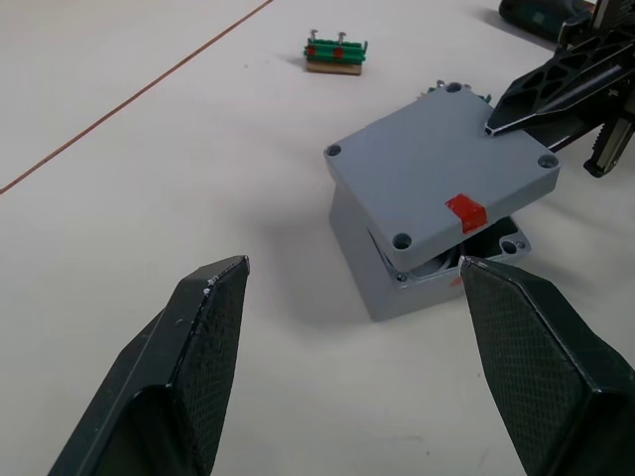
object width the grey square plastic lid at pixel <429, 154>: 0.067 metres
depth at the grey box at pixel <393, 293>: 0.172 metres
